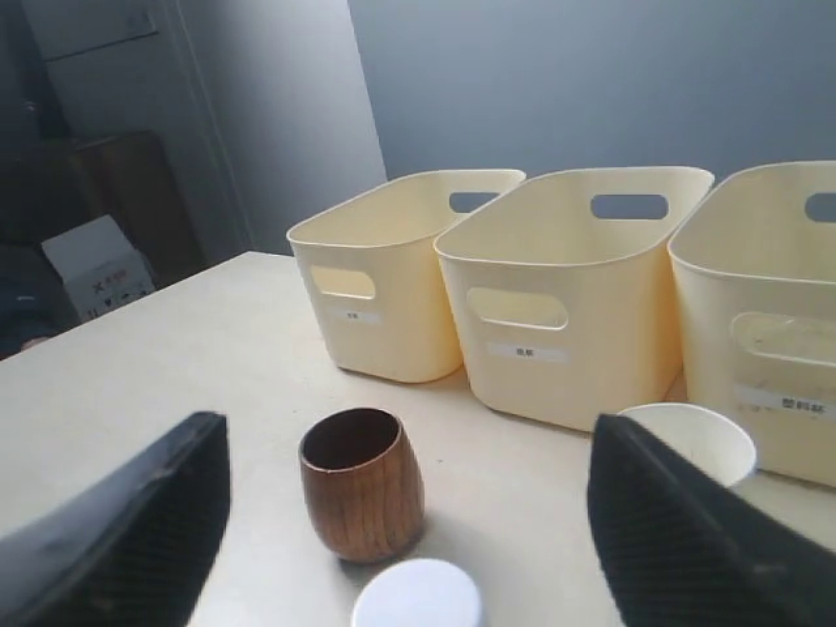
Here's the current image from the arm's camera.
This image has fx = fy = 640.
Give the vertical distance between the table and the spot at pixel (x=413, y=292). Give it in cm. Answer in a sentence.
It's 9.8 cm up.
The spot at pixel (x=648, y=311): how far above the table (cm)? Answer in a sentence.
Its height is 9.6 cm.
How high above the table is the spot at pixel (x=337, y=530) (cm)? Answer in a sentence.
It's 4.0 cm up.
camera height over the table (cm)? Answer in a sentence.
It's 30.5 cm up.
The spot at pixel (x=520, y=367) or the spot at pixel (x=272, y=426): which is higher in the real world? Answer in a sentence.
It's the spot at pixel (x=520, y=367).
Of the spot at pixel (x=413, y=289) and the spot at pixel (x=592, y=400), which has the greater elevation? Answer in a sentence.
The spot at pixel (x=413, y=289) is higher.
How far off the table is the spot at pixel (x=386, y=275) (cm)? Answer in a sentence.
It's 11.7 cm up.
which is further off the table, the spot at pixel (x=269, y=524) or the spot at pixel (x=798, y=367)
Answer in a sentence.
It's the spot at pixel (x=798, y=367).
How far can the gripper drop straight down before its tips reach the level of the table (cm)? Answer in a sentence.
The drop is 23.2 cm.
